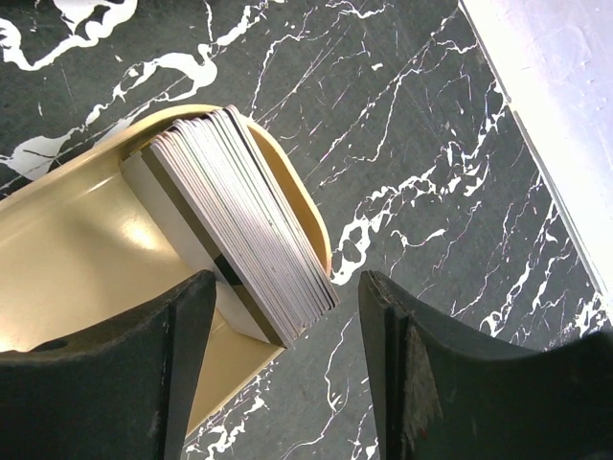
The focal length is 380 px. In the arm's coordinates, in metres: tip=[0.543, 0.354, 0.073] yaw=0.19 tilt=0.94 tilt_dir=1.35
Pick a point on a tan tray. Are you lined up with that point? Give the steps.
Tan tray: at (86, 254)
Spot straight below the gripper: (286, 276)
Error right in the picture ≈ -0.070 m
Error up in the picture ≈ 0.008 m
Picture right, in the arm's axes = (cos(yaw), sin(yaw)) = (cos(0.19), sin(0.19)) = (0.982, 0.189)
Picture up, in the arm's axes = (-sin(yaw), cos(yaw)) = (-0.189, 0.982)
Move = error right · picture right + error up · picture up = -0.070 · (0.982, 0.189) + 0.008 · (-0.189, 0.982) = (-0.070, -0.005) m
Target = tip + move = (0.543, 0.354) + (-0.070, -0.005) = (0.473, 0.349) m
Length of the move = √((-0.070)² + (-0.005)²) = 0.070 m
Lined up (within 0.02 m)? 0.070 ≥ 0.02, so no
